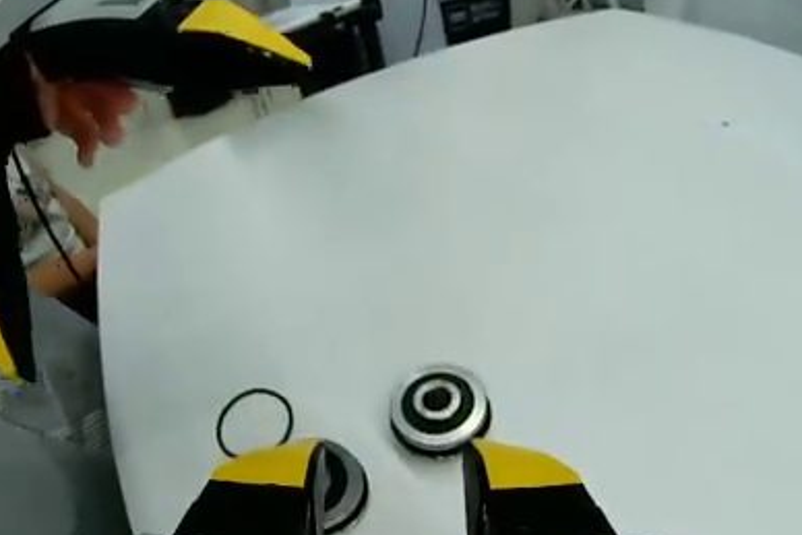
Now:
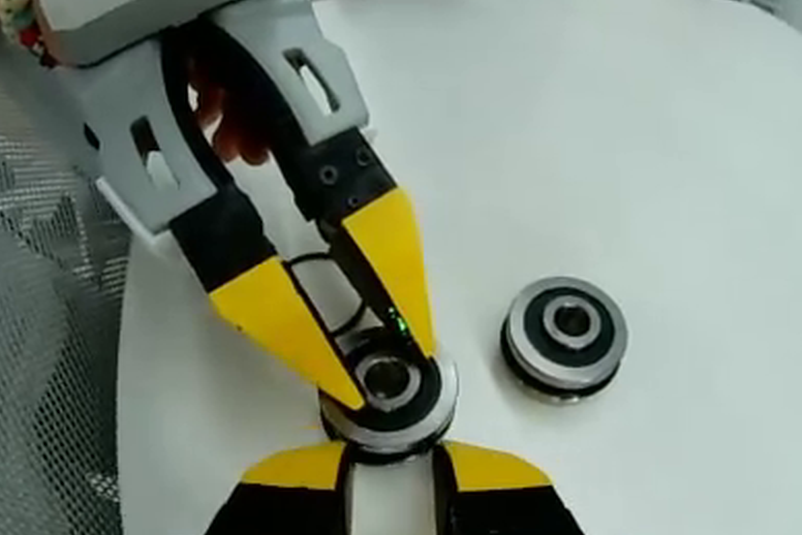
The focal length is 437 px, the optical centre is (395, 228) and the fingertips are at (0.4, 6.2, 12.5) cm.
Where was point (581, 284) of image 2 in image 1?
[443, 366]
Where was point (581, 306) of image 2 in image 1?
[443, 386]
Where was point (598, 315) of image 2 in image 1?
[458, 388]
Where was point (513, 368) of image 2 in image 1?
[405, 444]
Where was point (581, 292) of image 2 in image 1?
[443, 374]
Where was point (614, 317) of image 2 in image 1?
[473, 385]
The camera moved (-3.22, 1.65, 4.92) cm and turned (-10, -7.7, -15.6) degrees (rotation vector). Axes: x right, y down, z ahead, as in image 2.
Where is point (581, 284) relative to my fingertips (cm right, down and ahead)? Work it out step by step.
Match in image 1: (443, 366)
Lens distortion: too large to triangulate
Estimated depth ≈ 14.3 cm
Right of the camera ≈ 6.5 cm
Down from the camera ≈ 1.9 cm
Offset = (right, down, depth) − fingertips = (6.5, 1.9, 14.3) − (0.4, 6.2, 12.5) = (6.1, -4.3, 1.8) cm
If I closed now, would that point be between the fingertips? no
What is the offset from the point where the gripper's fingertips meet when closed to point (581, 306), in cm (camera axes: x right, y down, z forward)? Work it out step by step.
Match in image 1: (443, 386)
Lens distortion: too large to triangulate
Estimated depth ≈ 13.4 cm
Right of the camera ≈ 6.2 cm
Down from the camera ≈ 2.6 cm
Offset = (right, down, depth) − fingertips = (6.2, 2.6, 13.4) − (0.4, 6.2, 12.5) = (5.8, -3.6, 0.9) cm
If I closed now, would that point be between the fingertips? no
